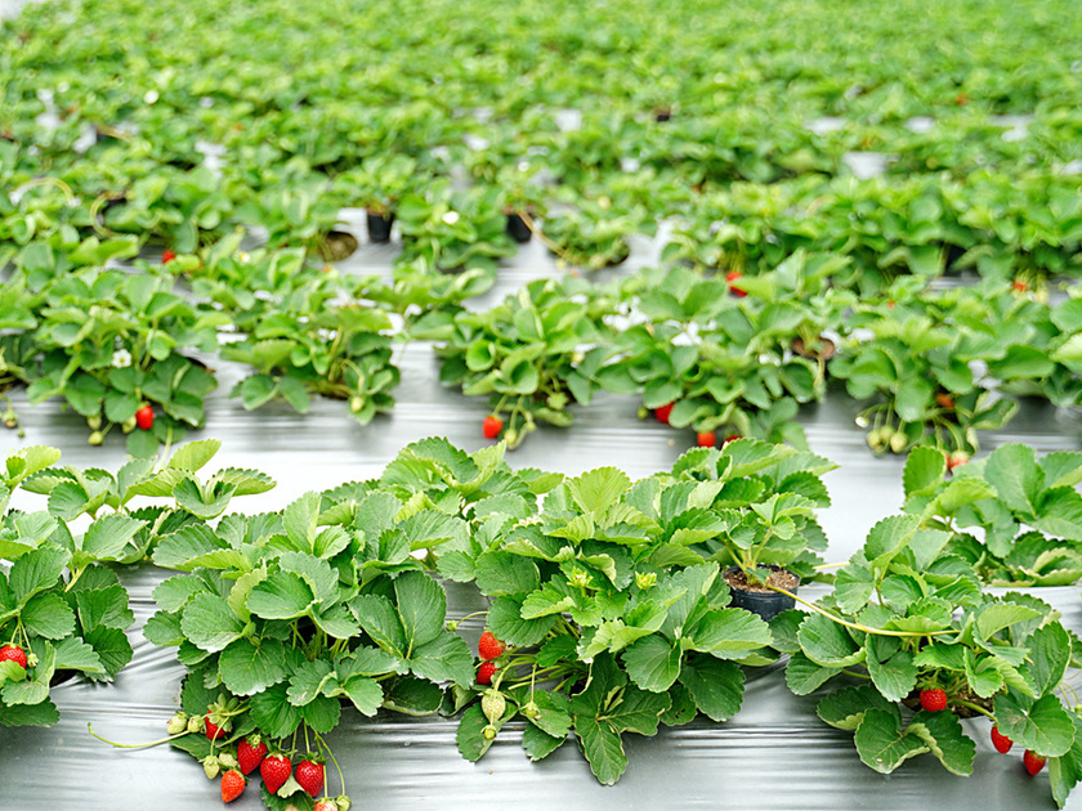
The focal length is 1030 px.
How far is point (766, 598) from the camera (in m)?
1.95
